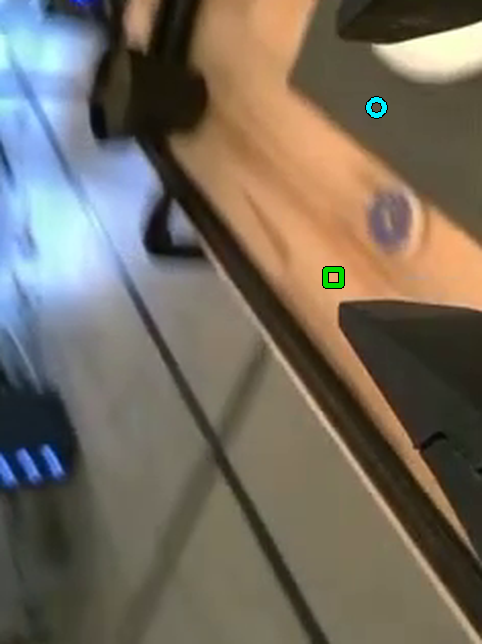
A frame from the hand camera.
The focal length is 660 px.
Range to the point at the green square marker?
0.54m
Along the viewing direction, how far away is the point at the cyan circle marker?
0.48m
